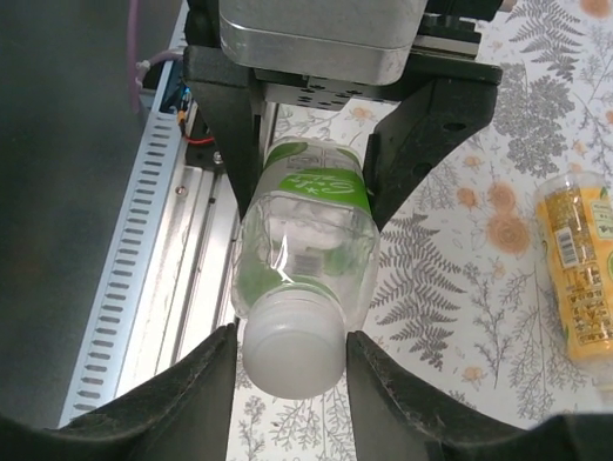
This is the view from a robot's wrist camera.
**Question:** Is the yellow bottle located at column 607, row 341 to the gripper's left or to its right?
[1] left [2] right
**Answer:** [2]

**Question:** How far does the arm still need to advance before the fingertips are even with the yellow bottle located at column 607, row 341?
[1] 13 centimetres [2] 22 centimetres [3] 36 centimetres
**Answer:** [1]

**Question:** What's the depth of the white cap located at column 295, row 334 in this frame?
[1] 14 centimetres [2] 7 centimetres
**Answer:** [1]

